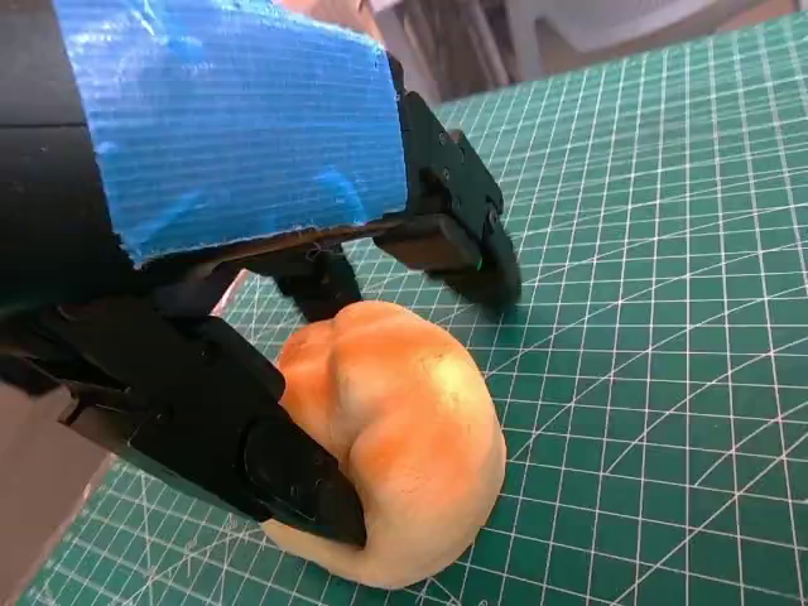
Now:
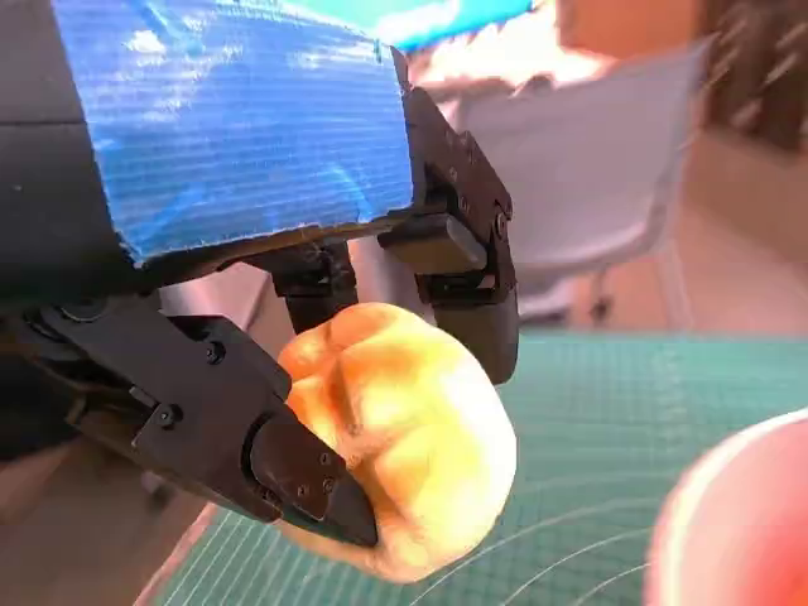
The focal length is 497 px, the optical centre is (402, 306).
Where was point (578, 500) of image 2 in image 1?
[693, 252]
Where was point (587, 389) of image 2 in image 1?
[702, 97]
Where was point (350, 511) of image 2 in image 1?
on the gripper
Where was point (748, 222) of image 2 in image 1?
out of view
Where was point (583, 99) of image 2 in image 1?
out of view
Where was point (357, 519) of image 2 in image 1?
on the gripper
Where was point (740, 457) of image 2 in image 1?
out of view
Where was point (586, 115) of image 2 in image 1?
out of view
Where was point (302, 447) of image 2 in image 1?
on the gripper
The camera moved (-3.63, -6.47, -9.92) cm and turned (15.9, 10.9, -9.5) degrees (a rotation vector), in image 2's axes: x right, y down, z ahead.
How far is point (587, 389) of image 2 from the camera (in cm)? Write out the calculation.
Match in image 1: (702, 97)
Lens distortion: small
With the camera's turn undone = (702, 97) rotated by (-15.9, -10.9, 9.5) degrees = (587, 293)
Shift in y = 293 - 389 = -96 px
Pixels from centre = 293 - 306 = -13 px
Depth = (focal length · move down - pixels from centre · move ahead) / shift = (497 · (-6.47) - (-13) · (-9.92)) / (-96) = (-3215.59 - 128.96) / (-96) = -3344.55 / (-96) = 34.8 cm
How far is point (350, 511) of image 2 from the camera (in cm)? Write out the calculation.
Match in image 1: it moves with the camera, so can't triangulate
Depth by eye ≈ 10.1 cm
